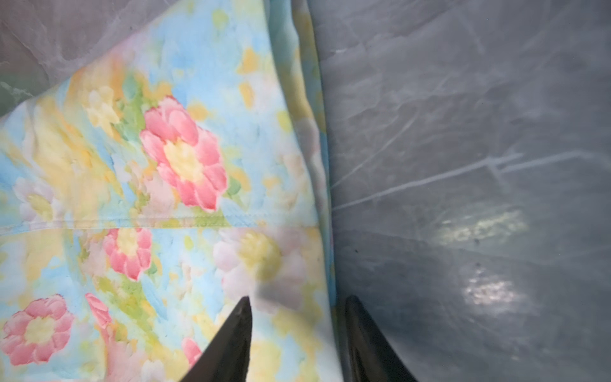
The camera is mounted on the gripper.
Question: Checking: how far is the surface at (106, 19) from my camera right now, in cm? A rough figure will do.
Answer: 15 centimeters

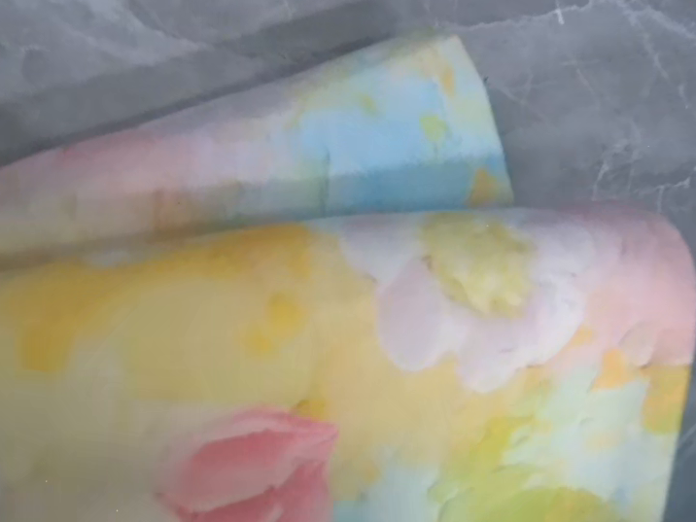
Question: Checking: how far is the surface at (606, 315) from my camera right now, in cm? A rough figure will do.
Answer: 12 centimeters

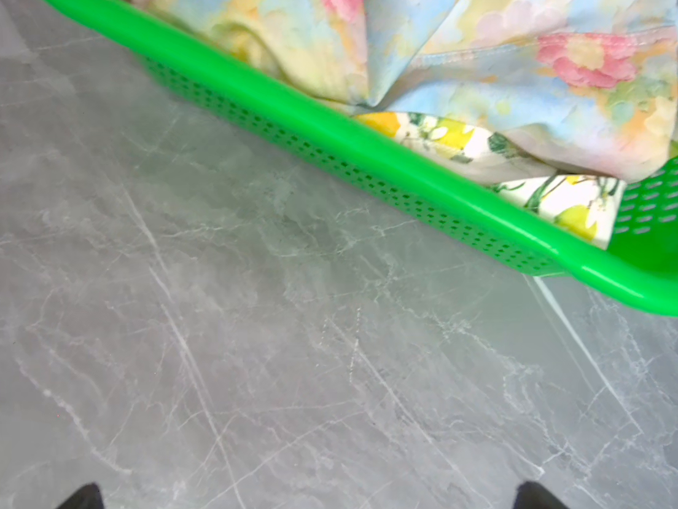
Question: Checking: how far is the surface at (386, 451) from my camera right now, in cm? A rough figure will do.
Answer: 23 centimeters

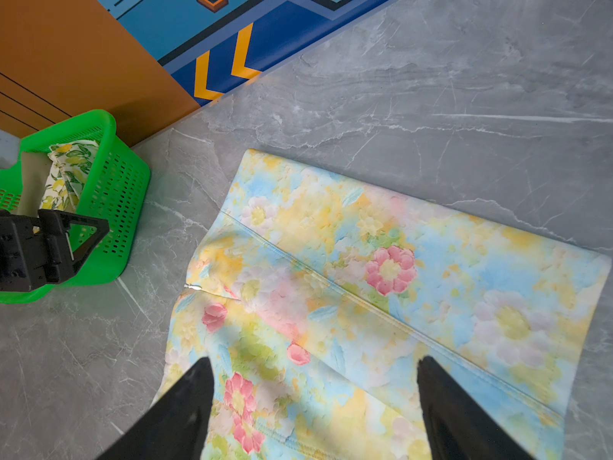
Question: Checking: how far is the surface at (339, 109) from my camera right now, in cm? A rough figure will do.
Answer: 34 centimeters

